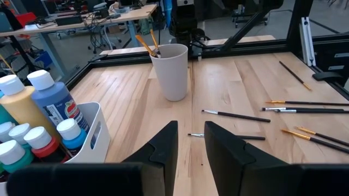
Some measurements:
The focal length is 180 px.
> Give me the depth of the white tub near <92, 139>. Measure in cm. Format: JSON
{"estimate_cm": 28.7}
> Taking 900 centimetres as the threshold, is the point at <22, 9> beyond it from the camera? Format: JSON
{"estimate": false}
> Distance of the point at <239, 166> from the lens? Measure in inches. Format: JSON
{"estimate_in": 2.4}
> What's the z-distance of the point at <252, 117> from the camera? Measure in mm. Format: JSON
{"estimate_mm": 359}
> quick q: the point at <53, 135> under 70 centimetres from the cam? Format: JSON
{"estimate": true}
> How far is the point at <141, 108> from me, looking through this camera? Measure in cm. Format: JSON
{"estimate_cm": 43.5}
